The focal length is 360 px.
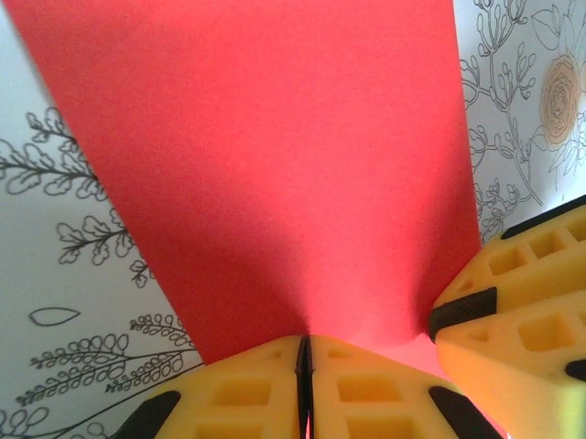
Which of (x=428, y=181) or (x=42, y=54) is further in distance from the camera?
(x=428, y=181)

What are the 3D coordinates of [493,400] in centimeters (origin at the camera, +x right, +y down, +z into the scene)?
(5.2, 4.7, 9.2)

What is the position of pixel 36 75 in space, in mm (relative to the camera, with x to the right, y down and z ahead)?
(-41, -23, 55)

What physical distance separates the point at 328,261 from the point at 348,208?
0.59 inches

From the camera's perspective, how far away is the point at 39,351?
6.1 cm

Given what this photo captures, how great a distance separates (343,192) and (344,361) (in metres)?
0.041

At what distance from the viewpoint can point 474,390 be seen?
9.8cm

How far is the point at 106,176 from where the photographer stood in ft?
0.205

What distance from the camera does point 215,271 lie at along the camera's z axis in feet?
0.250

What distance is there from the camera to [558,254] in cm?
9.9

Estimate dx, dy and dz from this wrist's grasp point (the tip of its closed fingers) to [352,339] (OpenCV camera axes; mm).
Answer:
(14, 0, 8)

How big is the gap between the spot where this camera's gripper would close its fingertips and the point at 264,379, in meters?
0.026

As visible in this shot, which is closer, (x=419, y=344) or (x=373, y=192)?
(x=373, y=192)

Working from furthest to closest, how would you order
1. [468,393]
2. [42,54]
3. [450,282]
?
1. [450,282]
2. [468,393]
3. [42,54]

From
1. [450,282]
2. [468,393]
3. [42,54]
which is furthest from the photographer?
[450,282]

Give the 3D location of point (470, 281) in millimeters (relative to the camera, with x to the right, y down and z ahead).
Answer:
(56, 20, 114)

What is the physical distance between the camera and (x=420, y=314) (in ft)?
0.381

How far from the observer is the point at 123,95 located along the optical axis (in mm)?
61

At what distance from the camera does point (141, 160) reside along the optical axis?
65 millimetres

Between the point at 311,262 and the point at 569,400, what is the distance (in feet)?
0.199

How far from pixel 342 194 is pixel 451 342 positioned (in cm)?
5.2

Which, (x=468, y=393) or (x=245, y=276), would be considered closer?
(x=245, y=276)

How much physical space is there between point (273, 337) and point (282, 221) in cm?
2.9

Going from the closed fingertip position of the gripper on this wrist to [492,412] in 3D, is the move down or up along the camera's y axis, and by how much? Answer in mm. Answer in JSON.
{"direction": "down", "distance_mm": 18}

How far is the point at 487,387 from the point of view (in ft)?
0.303

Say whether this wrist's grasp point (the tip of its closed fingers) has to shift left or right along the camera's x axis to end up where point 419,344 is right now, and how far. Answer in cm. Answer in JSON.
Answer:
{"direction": "right", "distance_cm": 3.9}

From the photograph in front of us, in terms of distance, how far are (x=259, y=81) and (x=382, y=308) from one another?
0.236 feet
